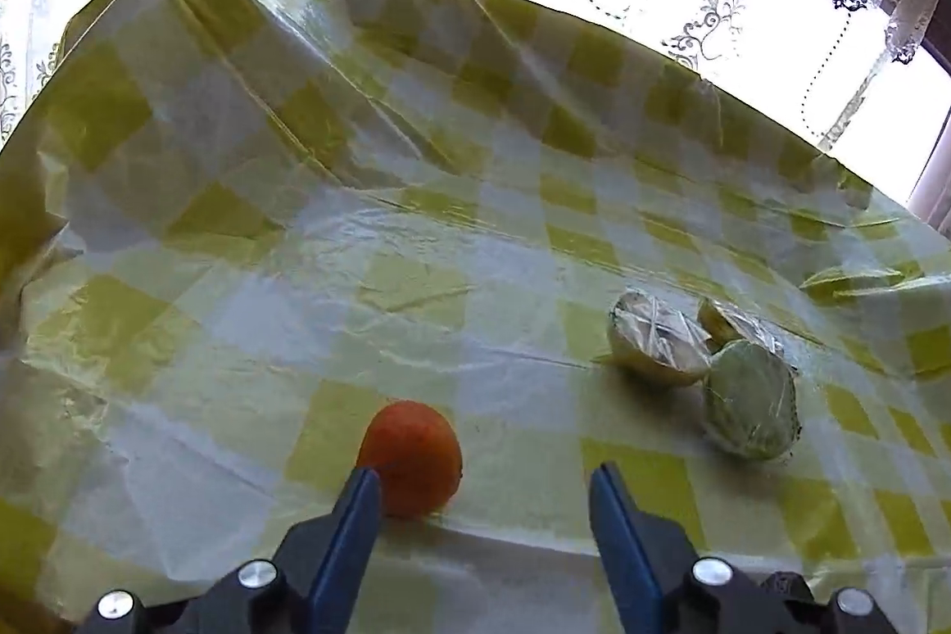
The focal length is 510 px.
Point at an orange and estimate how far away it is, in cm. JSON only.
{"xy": [409, 457], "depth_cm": 14.7}
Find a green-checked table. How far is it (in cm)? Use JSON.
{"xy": [408, 240], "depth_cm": 31.0}
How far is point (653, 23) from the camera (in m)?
0.51
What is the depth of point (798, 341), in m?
0.39
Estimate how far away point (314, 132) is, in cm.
31.4
